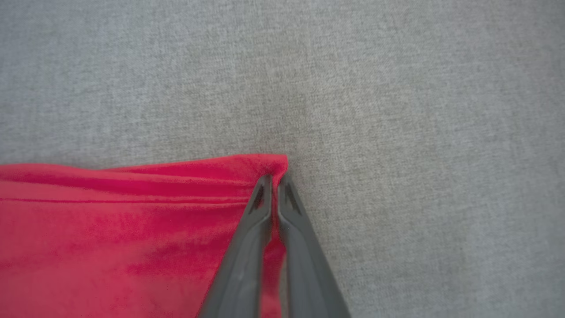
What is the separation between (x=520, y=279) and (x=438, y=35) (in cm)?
12.4

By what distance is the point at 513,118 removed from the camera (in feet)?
0.33

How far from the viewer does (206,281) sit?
0.09m

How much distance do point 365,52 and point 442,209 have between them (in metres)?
0.08

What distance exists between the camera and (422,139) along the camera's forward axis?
99 mm

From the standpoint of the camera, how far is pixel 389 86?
0.336ft

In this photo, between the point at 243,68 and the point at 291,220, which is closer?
the point at 291,220

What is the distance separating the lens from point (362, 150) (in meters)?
0.10

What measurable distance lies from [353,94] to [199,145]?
75 mm

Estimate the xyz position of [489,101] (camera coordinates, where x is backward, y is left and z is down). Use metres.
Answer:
(-0.103, -0.102, -0.028)

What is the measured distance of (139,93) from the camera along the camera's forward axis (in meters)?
0.10

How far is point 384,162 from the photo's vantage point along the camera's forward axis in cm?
9.8

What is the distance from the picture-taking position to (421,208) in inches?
3.77

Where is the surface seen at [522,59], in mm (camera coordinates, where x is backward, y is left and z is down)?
(-107, -127, -52)

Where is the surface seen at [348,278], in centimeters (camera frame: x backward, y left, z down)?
(-9.3, -2.8, 5.1)

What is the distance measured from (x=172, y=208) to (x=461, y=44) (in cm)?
16.1

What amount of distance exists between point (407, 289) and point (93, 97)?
169mm

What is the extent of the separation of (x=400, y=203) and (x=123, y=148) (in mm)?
127

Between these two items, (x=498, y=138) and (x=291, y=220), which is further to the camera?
(x=498, y=138)

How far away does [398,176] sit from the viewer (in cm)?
9.7
